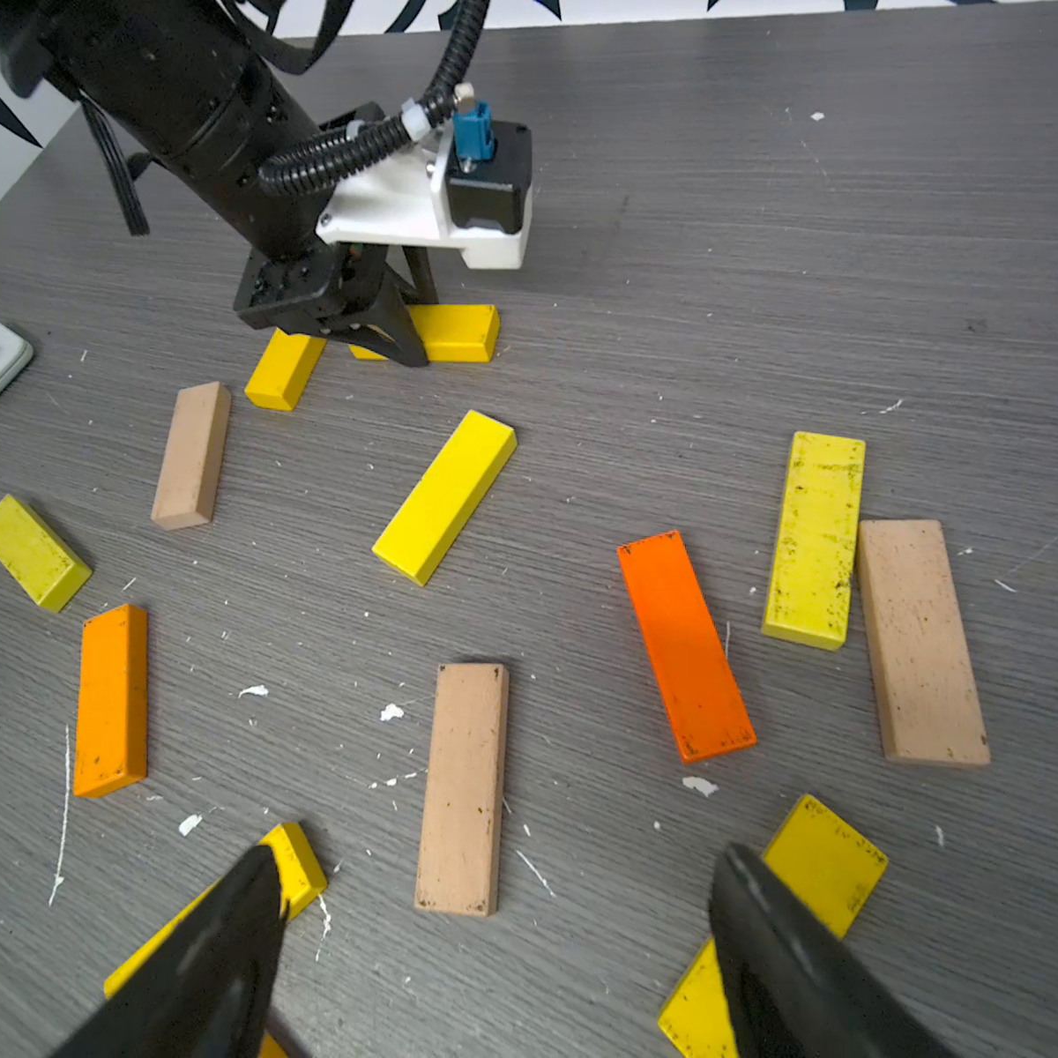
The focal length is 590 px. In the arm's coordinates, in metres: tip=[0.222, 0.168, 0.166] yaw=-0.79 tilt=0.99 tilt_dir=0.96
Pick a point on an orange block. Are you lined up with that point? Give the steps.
Orange block: at (681, 641)
Where the gripper would land, going straight down: (617, 878)
Error right in the picture ≈ 0.035 m
Error up in the picture ≈ 0.079 m
Picture right, in the arm's axes = (cos(yaw), sin(yaw)) = (cos(-0.79), sin(-0.79)) = (0.704, -0.710)
Picture up, in the arm's axes = (-sin(yaw), cos(yaw)) = (0.710, 0.704)
Move = error right × picture right + error up × picture up = 0.035 × (0.704, -0.710) + 0.079 × (0.710, 0.704) = (0.081, 0.031) m
Goal = tip + move = (0.222, 0.168) + (0.081, 0.031) = (0.303, 0.199) m
Distance to move = √(0.081² + 0.031²) = 0.087 m
Lined up (within 0.02 m)? 0.087 ≥ 0.02, so no
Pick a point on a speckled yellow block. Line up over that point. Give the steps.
Speckled yellow block: at (805, 614)
Where the gripper would land, going straight down: (617, 878)
Error right in the picture ≈ 0.084 m
Error up in the picture ≈ 0.086 m
Picture right, in the arm's axes = (cos(yaw), sin(yaw)) = (cos(-0.79), sin(-0.79)) = (0.704, -0.710)
Picture up, in the arm's axes = (-sin(yaw), cos(yaw)) = (0.710, 0.704)
Move = error right × picture right + error up × picture up = 0.084 × (0.704, -0.710) + 0.086 × (0.710, 0.704) = (0.120, 0.001) m
Goal = tip + move = (0.222, 0.168) + (0.120, 0.001) = (0.342, 0.169) m
Distance to move = √(0.120² + 0.001²) = 0.120 m
Already lined up (within 0.02 m)? 0.120 ≥ 0.02, so no
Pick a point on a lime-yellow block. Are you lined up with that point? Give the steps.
Lime-yellow block: at (435, 512)
Where the gripper would land, going straight down: (617, 878)
Error right in the picture ≈ -0.076 m
Error up in the picture ≈ 0.150 m
Picture right, in the arm's axes = (cos(yaw), sin(yaw)) = (cos(-0.79), sin(-0.79)) = (0.704, -0.710)
Picture up, in the arm's axes = (-sin(yaw), cos(yaw)) = (0.710, 0.704)
Move = error right × picture right + error up × picture up = -0.076 × (0.704, -0.710) + 0.150 × (0.710, 0.704) = (0.053, 0.160) m
Goal = tip + move = (0.222, 0.168) + (0.053, 0.160) = (0.275, 0.328) m
Distance to move = √(0.053² + 0.160²) = 0.169 m
Lined up (within 0.02 m)? 0.169 ≥ 0.02, so no
